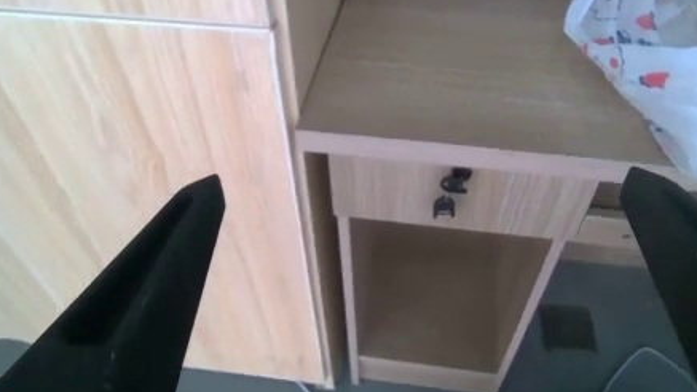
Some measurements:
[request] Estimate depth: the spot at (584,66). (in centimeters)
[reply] around 60.5 centimeters
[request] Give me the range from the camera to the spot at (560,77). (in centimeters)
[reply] around 59.0 centimeters
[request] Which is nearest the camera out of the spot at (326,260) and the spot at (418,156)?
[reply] the spot at (418,156)
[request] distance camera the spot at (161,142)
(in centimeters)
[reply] around 57.8 centimeters
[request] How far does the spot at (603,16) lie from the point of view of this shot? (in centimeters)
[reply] around 61.4 centimeters
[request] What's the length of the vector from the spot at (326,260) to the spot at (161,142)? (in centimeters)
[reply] around 28.6 centimeters
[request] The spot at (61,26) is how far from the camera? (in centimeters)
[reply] around 49.0 centimeters
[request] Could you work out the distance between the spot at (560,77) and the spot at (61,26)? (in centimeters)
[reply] around 51.2 centimeters
